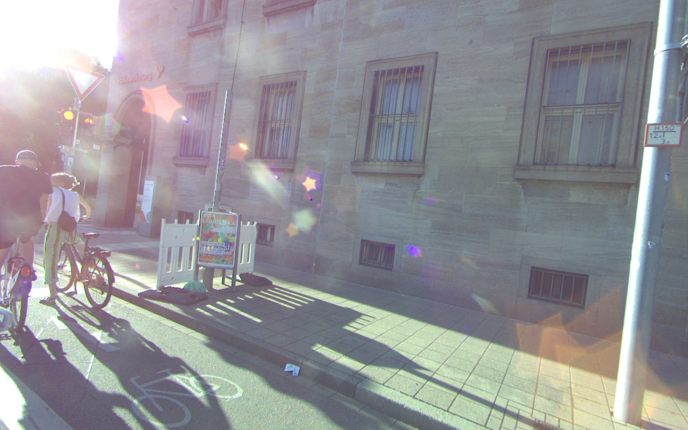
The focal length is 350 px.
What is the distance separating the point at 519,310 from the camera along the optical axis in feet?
19.9

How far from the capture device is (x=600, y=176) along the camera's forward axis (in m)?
5.55

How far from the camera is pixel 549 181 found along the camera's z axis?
5.93m

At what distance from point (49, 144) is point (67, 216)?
40.9m

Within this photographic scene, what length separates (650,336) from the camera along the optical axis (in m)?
3.04

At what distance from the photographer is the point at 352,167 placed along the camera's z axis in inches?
310

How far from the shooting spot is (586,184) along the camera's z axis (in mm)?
5645

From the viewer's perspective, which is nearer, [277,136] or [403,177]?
[403,177]

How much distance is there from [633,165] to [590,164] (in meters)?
0.63

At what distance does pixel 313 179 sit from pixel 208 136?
4215 mm

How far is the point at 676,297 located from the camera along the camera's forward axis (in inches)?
196

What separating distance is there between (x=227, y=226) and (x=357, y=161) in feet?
10.9

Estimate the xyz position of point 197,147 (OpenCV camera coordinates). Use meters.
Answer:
(-4.76, -2.38, 11.36)

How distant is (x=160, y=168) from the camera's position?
38.9 feet

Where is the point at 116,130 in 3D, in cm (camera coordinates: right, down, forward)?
(-880, -349, 1361)

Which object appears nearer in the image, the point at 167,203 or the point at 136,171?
the point at 167,203

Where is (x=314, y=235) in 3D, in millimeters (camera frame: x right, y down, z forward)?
(-736, 239, 8428)

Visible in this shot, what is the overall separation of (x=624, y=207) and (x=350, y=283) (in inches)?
196

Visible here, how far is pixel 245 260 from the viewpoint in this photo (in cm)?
690

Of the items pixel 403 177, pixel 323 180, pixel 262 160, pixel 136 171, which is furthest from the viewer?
pixel 136 171

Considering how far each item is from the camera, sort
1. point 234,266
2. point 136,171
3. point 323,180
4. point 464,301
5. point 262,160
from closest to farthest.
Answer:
point 234,266
point 464,301
point 323,180
point 262,160
point 136,171

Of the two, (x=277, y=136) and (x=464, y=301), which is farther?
(x=277, y=136)

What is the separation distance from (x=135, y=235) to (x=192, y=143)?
3.60 m
